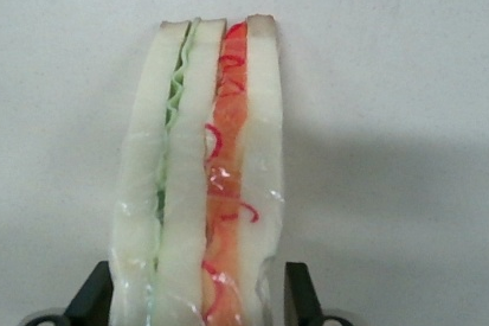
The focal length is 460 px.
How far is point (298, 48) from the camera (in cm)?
18.9
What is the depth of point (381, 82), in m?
0.190
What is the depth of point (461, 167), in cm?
19.4
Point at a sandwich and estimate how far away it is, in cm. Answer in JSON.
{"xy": [200, 236], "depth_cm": 13.1}
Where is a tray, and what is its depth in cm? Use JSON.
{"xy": [449, 140], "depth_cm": 19.2}
